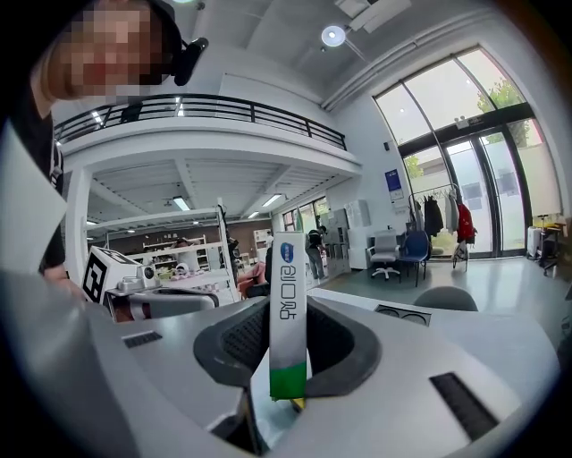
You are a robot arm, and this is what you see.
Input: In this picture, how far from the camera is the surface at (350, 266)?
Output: Roughly 3.33 metres.
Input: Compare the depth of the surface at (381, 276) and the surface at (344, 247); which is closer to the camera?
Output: The surface at (381, 276).
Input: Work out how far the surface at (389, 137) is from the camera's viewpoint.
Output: Roughly 2.38 metres.
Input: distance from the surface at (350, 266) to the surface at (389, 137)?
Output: Roughly 3.38 metres.
